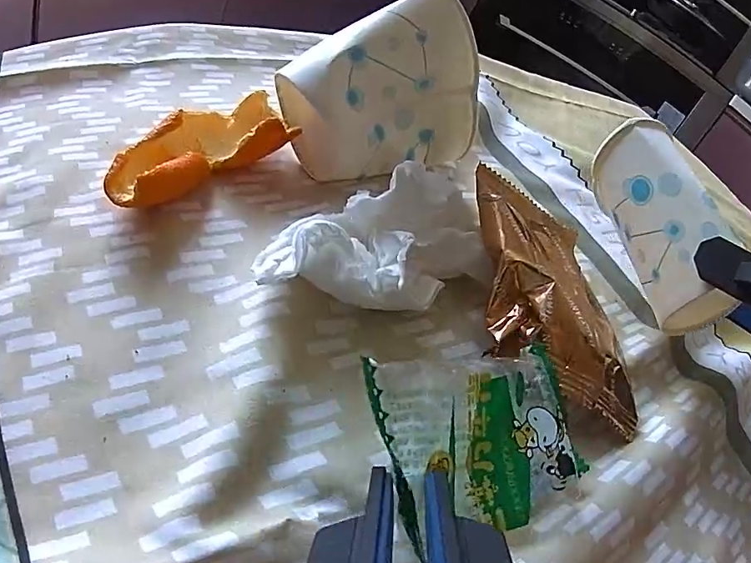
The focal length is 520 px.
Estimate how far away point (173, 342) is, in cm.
14.2
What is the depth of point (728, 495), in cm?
19.9
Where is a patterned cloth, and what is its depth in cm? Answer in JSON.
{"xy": [25, 412], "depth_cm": 11.0}
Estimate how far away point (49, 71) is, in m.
0.188
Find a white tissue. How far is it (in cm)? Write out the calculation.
Pixel: (387, 250)
Edge pixels: (347, 201), (395, 310)
Span in the image = sqrt((395 - 347)^2 + (310 - 201)^2) = 119 px
Real span: about 4.1 cm
Depth = focal length * real span / span in the image = 520 * 4.1 / 119 = 17.9 cm
